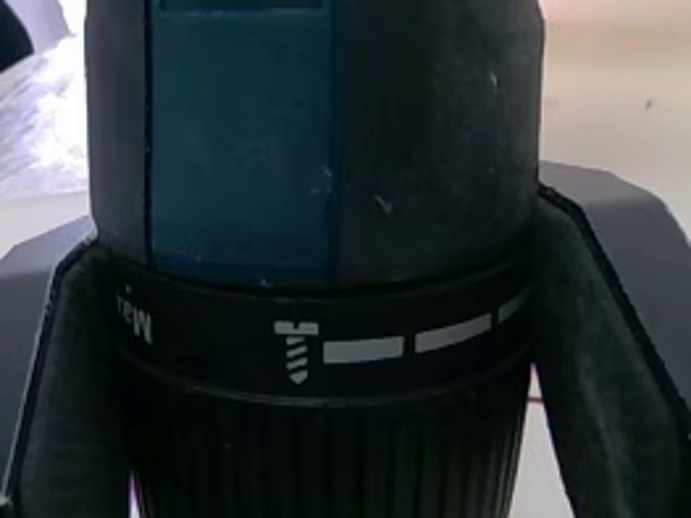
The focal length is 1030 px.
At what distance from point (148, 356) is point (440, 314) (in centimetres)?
2.3

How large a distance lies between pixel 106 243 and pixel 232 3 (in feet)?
0.08

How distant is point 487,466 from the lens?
88 millimetres

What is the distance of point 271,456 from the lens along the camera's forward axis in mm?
81

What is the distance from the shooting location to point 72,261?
0.269ft

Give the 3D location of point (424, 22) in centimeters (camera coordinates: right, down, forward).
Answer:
(0.5, -1.6, 7.1)

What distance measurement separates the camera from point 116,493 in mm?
85

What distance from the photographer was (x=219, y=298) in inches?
3.01

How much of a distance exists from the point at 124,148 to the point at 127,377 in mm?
20

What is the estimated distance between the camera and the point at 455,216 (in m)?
0.08

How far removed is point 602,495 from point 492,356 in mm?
13

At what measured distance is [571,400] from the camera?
0.271ft

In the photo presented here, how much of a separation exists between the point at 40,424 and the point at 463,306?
0.03 meters

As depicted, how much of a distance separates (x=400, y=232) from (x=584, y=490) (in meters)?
0.03

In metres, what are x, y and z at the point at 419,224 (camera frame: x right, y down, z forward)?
(0.005, -0.002, 0.075)

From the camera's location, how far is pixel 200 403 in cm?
8.1

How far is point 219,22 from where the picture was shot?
0.230 feet

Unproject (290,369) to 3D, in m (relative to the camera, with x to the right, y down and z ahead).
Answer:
(-0.004, 0.008, 0.077)
